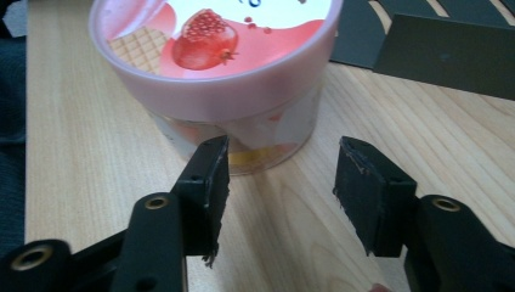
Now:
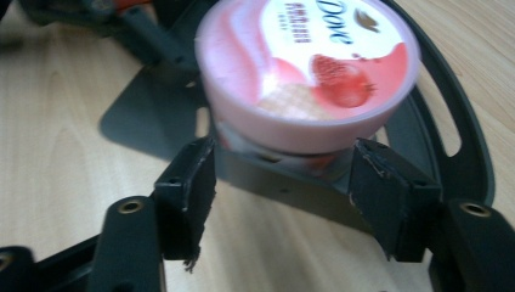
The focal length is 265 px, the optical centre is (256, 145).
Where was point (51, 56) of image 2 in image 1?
out of view
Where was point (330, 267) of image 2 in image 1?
[494, 129]
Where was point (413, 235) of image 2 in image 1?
on the gripper
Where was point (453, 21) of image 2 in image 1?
out of view
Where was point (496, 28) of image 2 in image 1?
out of view
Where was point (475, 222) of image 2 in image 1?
on the gripper
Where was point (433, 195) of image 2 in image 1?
on the gripper
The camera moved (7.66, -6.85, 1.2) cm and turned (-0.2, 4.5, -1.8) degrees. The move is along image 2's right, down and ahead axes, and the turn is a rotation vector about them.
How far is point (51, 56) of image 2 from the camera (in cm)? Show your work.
Match in image 1: out of view, so can't triangulate
Estimated depth ≈ 21.2 cm
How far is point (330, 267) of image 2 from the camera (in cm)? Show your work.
Match in image 1: (494, 129)
Lens distortion: small
Without the rotation = (494, 129) rotated by (0.2, -4.5, 1.8) degrees = (459, 136)
Shift in y = 136 - 267 = -131 px
Pixels from centre = 136 - 145 = -9 px
Depth = (focal length · move down - pixels from centre · move ahead) / shift = (265 · (-6.85) - (-9) · 1.2) / (-131) = (-1815.25 - (-10.8)) / (-131) = -1804.45 / (-131) = 13.8 cm
